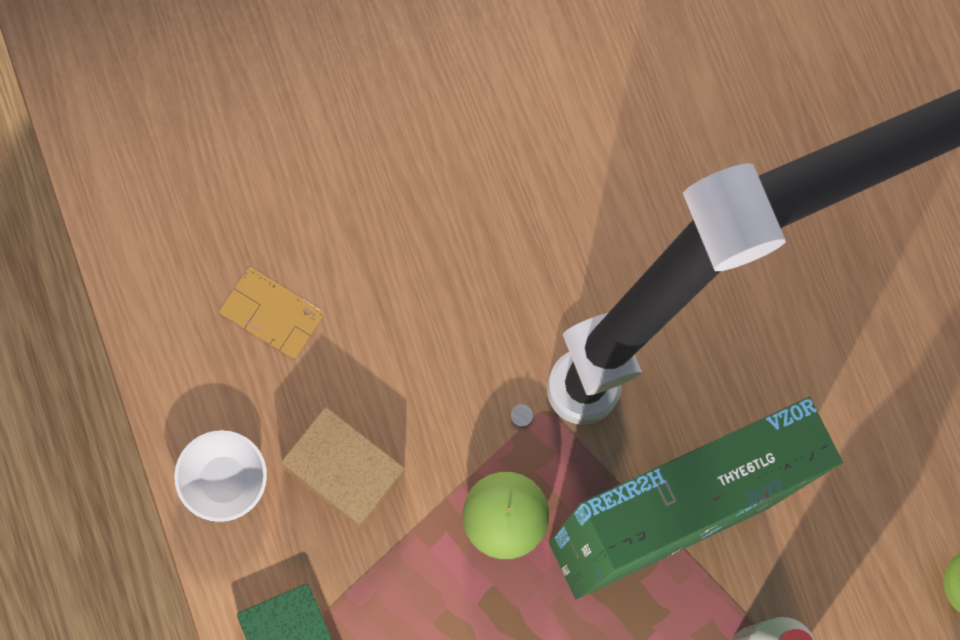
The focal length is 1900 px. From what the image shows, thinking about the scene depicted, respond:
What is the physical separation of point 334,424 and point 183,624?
2.990 ft

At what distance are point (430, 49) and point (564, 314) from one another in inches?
11.70

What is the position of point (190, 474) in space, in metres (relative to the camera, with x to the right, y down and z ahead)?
(-0.269, 0.144, 1.769)

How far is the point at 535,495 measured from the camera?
1.727 meters

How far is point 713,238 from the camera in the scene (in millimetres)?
1271

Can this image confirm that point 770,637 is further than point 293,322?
No

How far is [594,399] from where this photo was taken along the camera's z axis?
5.769 feet

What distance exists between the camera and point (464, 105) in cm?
187.1

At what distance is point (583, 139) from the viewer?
6.133 ft

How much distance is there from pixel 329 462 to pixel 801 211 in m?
0.603

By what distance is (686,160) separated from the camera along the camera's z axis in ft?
6.134

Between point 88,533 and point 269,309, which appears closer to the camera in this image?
point 269,309

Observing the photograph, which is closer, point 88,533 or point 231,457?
point 231,457

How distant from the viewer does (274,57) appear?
187.3 centimetres

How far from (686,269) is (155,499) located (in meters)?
0.649

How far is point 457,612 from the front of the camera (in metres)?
1.763

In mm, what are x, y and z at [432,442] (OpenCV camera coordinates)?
(-45, 116, 1797)
